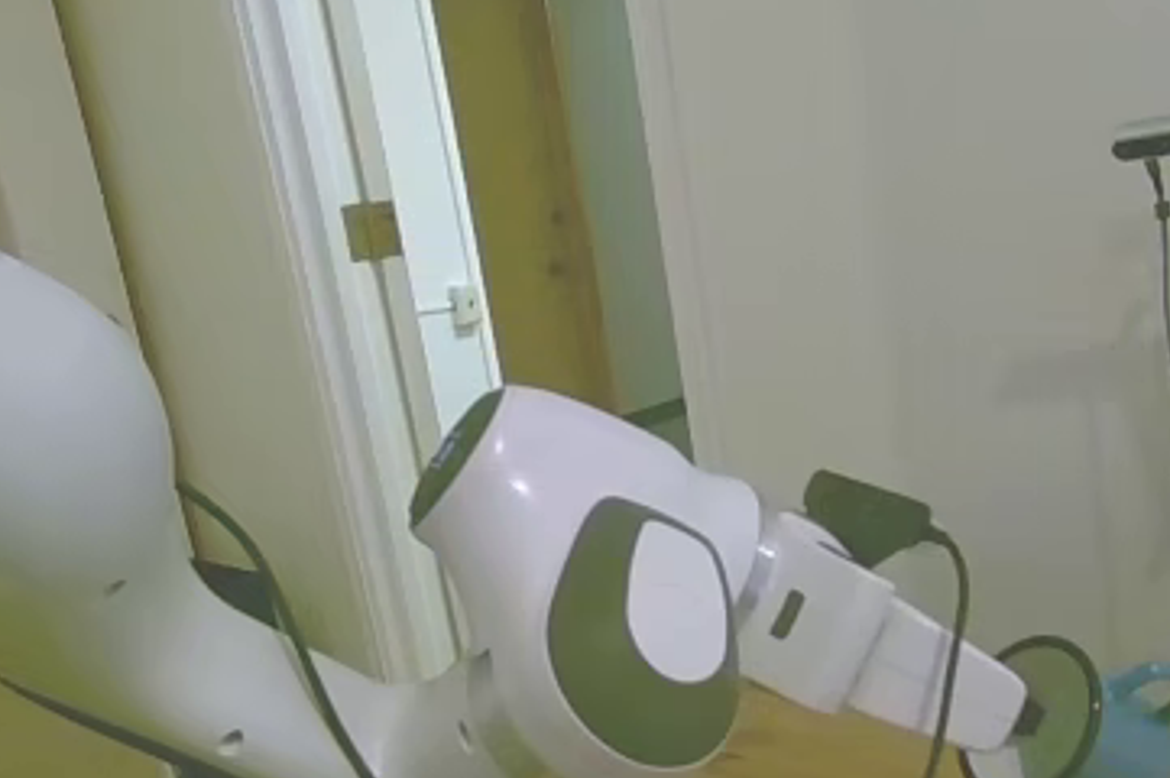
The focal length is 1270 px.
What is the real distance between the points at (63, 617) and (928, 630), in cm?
31.8
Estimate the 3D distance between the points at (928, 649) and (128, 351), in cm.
31.9
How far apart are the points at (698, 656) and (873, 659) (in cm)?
9.7
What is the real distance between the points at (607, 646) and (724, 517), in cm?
11.7
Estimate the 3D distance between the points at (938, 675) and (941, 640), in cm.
1.5
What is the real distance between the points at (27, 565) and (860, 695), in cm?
30.9
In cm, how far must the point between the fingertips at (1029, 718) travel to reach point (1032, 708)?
1.3
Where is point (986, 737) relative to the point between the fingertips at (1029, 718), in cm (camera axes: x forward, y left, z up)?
-14.1, 4.6, 1.5
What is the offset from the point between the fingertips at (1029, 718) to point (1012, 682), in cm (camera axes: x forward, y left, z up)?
-14.0, 3.5, 3.9
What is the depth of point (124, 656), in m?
0.426
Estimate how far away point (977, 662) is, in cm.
54.3
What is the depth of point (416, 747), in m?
0.507
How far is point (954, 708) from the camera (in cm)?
54.2
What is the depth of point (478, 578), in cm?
48.5
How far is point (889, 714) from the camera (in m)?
0.534
